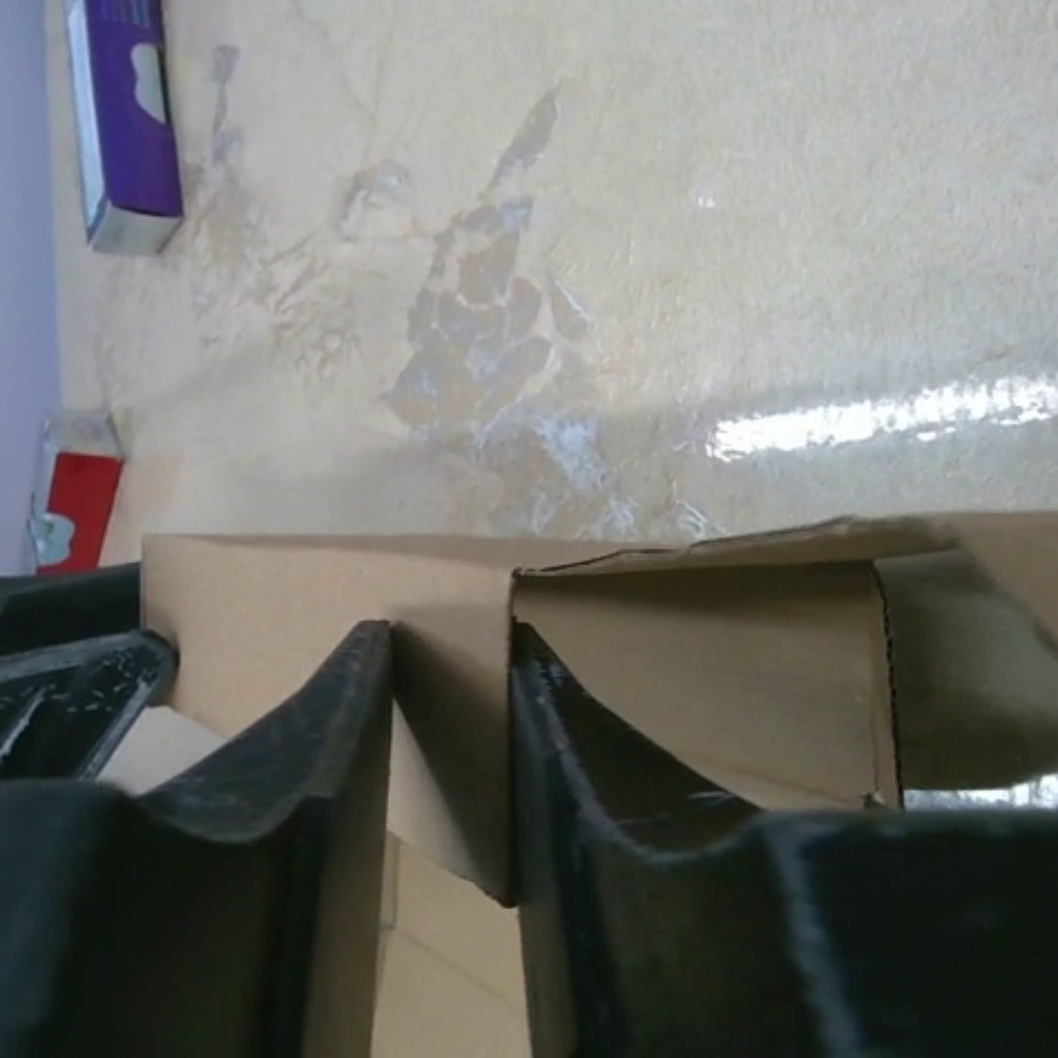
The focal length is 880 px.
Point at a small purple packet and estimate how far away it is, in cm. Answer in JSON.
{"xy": [130, 170], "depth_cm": 45.9}
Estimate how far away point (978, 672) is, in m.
0.161
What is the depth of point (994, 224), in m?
0.156
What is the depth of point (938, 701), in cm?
16.6
